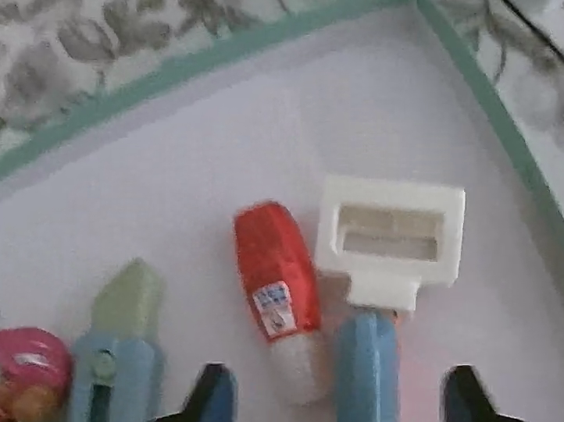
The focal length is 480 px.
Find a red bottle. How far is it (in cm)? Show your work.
Location: (275, 260)
Edges: (260, 204), (310, 403)
Span in pixels = sqrt((310 - 260)**2 + (403 - 204)**2) = 205 px
Physical span ~ 7.6 cm
Depth = focal length * physical span / span in pixels = 480 * 7.6 / 205 = 17.8 cm
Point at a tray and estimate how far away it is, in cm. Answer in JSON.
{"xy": [365, 84], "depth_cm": 21.2}
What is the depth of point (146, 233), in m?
0.21
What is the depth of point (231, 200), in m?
0.20
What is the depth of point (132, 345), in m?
0.17
